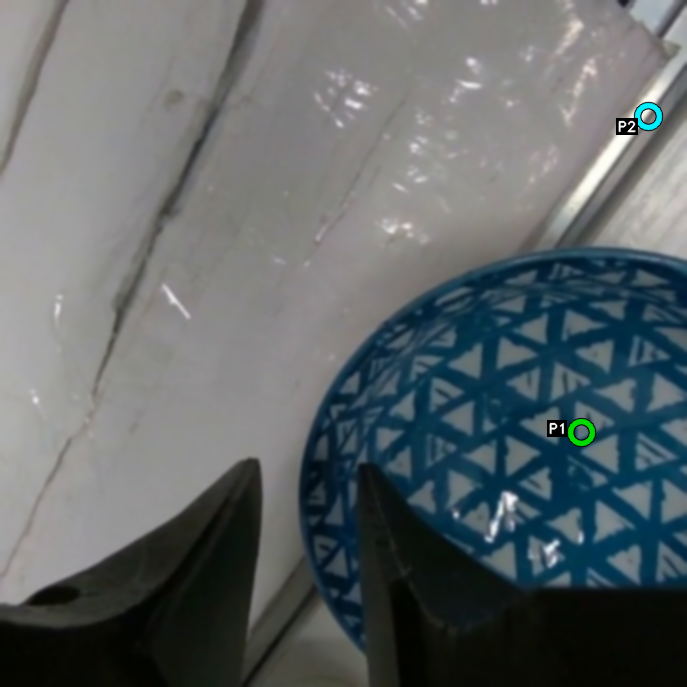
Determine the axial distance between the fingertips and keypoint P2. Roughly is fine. 75 millimetres
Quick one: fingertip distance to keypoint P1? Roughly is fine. 82 millimetres
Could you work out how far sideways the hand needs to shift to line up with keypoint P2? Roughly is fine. 84 millimetres to the right
